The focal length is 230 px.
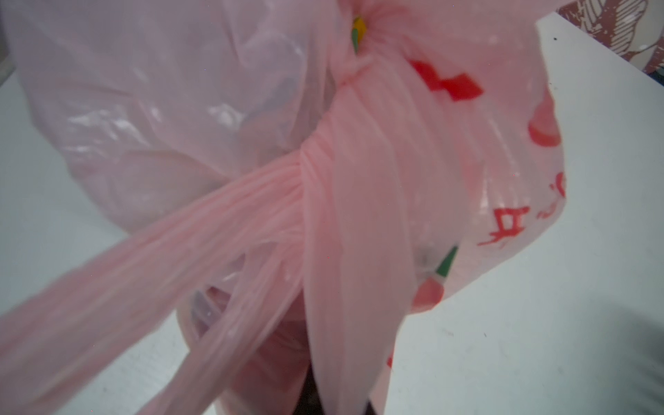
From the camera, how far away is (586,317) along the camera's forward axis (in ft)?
0.67

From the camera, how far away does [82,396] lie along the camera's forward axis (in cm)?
14.4

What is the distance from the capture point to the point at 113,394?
0.15 m

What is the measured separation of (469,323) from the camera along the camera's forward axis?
18.9 centimetres

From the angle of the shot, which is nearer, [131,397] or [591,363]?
[131,397]

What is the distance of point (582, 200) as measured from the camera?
22.3cm

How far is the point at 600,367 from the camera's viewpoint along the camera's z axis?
0.20m

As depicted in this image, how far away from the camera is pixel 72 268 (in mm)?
152

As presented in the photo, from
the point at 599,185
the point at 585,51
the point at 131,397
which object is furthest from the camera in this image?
the point at 585,51

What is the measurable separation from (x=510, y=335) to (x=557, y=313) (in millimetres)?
50

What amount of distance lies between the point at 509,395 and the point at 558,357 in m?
0.06

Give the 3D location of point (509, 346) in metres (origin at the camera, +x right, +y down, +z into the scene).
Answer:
(0.146, 0.110, 0.191)

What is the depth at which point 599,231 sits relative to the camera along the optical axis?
0.725 ft

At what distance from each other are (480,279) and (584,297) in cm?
10.4

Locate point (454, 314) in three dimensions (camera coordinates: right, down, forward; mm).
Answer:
(100, 84, 188)

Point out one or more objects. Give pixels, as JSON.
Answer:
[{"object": "plastic bag", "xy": [180, 107]}]

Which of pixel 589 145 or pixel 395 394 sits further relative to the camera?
pixel 589 145
